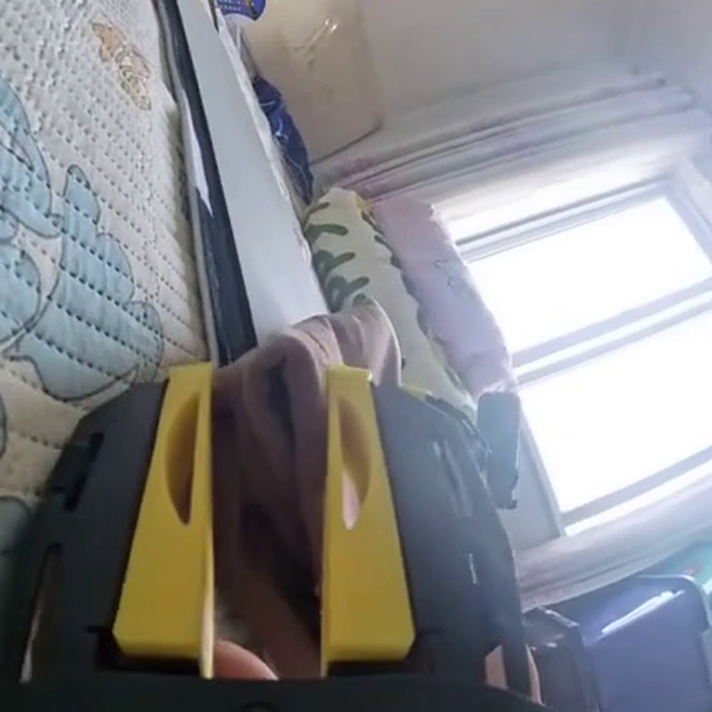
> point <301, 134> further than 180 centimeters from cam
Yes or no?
yes
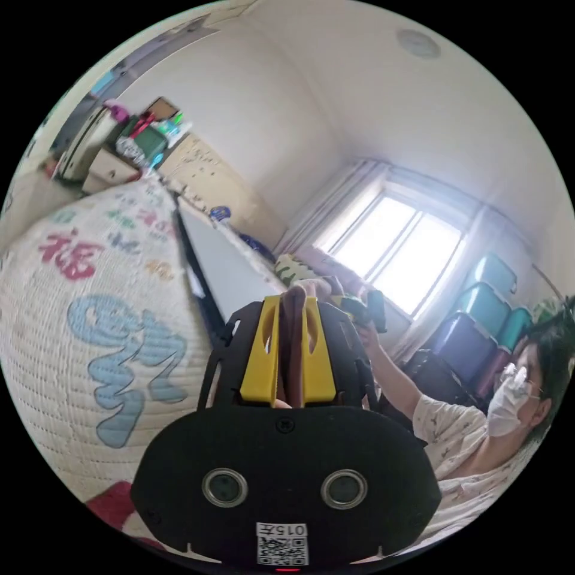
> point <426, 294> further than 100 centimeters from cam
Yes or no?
yes
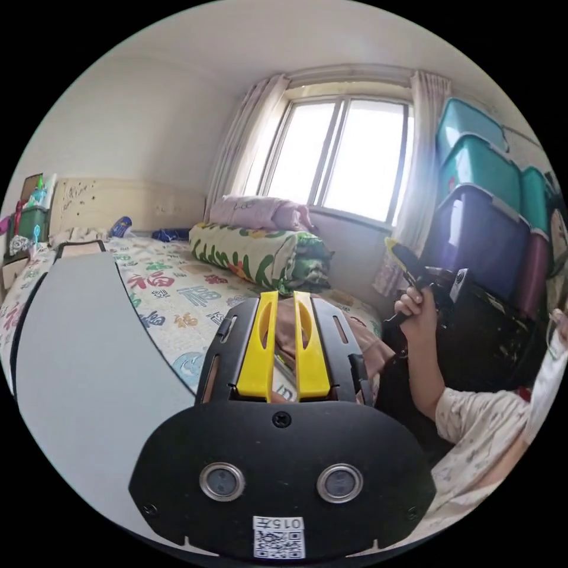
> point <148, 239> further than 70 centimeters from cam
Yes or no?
yes
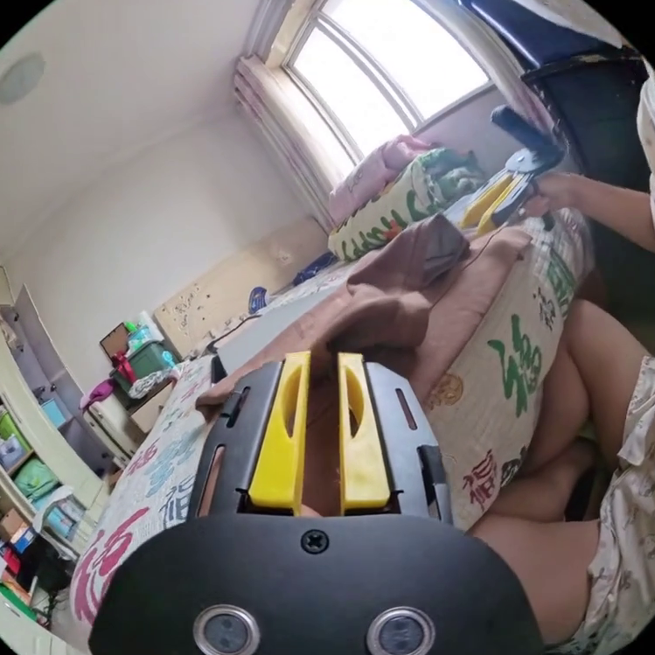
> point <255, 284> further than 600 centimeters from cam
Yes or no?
no
